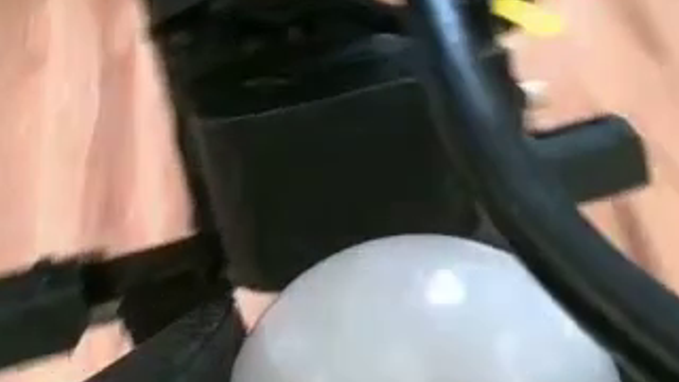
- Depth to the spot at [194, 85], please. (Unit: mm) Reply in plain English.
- About 122 millimeters.
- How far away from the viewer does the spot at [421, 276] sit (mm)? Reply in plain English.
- Maybe 90 millimeters.
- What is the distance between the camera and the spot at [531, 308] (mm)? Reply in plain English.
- Its depth is about 90 millimeters.
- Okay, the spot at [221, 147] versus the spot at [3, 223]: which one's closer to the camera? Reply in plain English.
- Should be the spot at [221, 147].
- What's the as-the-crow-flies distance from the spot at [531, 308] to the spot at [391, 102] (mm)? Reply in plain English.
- They're about 50 millimeters apart.
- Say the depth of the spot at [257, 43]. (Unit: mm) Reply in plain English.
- It's roughly 122 millimeters from the lens.
